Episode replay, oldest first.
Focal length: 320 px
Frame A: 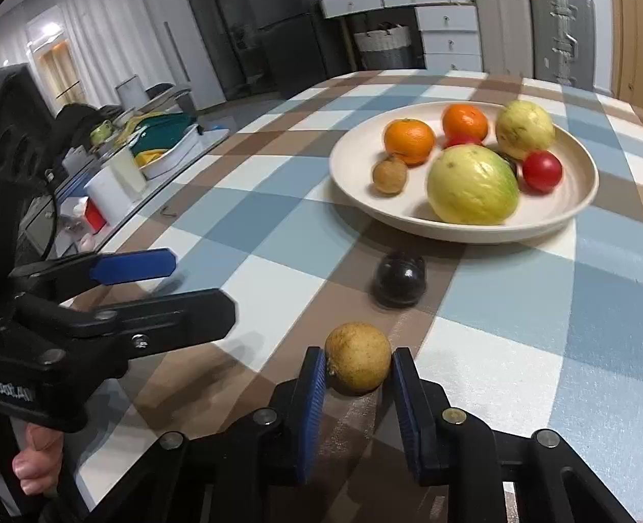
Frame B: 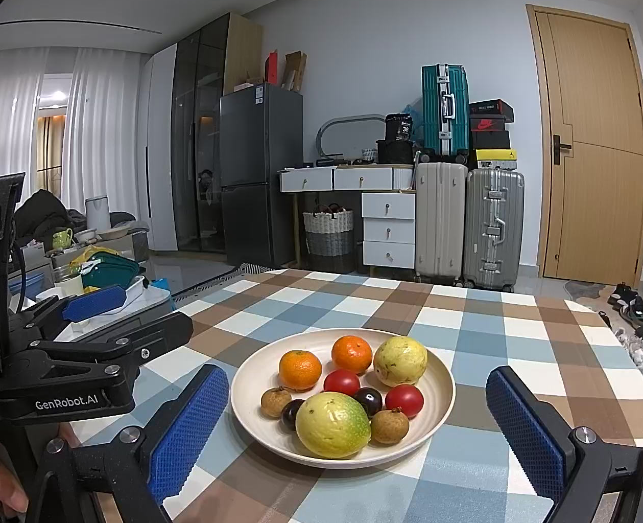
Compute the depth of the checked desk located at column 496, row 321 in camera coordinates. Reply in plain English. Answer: The range from the camera to the checked desk located at column 496, row 321 is 0.425 meters.
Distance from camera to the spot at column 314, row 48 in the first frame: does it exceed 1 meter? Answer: Yes
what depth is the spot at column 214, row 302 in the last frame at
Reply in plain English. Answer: Relative to the camera, the spot at column 214, row 302 in the last frame sits at a depth of 0.559 meters.
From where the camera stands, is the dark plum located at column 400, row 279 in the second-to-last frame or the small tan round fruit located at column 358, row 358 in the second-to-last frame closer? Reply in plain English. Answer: Measured from the camera, the closer of the dark plum located at column 400, row 279 in the second-to-last frame and the small tan round fruit located at column 358, row 358 in the second-to-last frame is the small tan round fruit.
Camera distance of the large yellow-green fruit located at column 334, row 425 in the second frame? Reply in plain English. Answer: From the lens, the large yellow-green fruit located at column 334, row 425 in the second frame is about 0.195 meters away.
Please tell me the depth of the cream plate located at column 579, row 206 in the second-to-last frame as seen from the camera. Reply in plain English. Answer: The cream plate located at column 579, row 206 in the second-to-last frame lies at roughly 0.133 meters from the camera.
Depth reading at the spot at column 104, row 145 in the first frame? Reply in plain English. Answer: The image puts the spot at column 104, row 145 in the first frame at a depth of 1.059 meters.
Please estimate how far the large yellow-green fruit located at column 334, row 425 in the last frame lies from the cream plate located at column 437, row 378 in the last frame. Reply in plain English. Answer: Taking depth into account, the large yellow-green fruit located at column 334, row 425 in the last frame and the cream plate located at column 437, row 378 in the last frame are 0.138 meters apart.
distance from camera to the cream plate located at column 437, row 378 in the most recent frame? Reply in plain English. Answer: Seen from the camera, the cream plate located at column 437, row 378 in the most recent frame lies at a depth of 0.281 meters.
